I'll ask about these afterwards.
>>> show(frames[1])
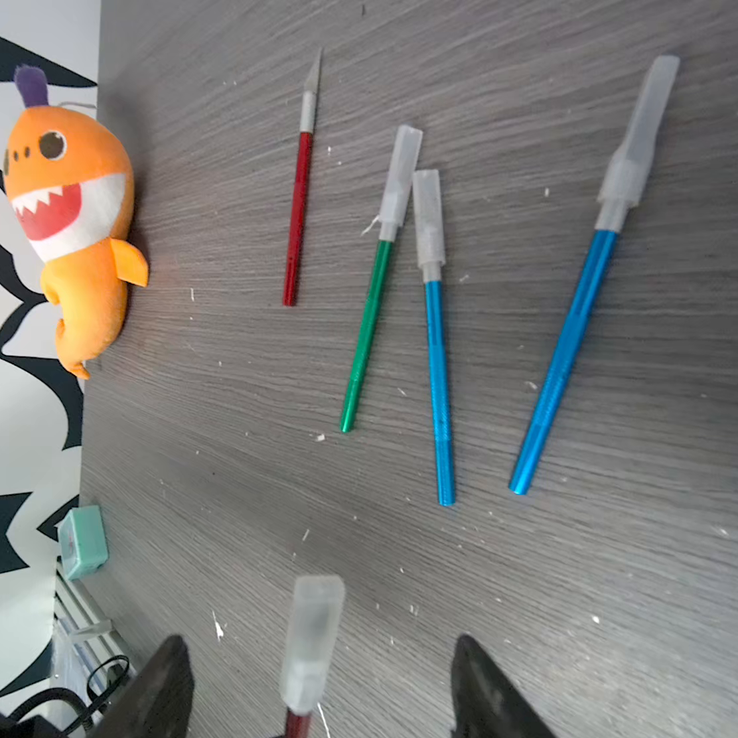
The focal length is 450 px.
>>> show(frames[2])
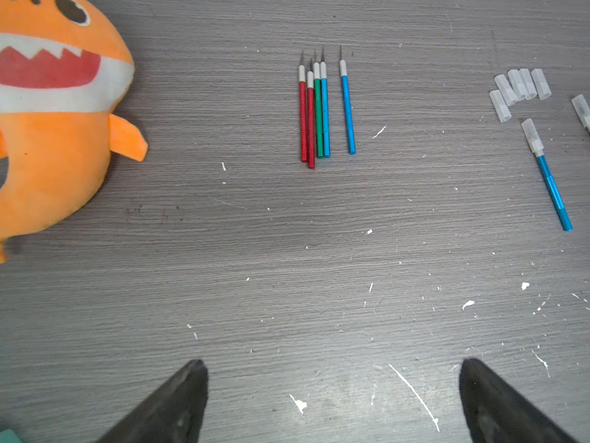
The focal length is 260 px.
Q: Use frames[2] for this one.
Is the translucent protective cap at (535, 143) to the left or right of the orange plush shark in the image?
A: right
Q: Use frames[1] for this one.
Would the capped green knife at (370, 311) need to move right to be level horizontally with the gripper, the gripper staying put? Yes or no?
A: No.
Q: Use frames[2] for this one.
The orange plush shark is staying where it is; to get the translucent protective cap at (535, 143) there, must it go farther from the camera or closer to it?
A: closer
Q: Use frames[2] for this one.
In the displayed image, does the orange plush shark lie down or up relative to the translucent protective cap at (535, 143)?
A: up
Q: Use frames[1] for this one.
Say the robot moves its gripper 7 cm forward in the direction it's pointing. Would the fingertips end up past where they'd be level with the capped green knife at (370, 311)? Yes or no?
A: No.
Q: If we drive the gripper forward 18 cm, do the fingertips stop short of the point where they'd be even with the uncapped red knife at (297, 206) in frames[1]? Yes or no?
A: Yes.
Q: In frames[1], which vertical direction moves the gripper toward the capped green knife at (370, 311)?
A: up
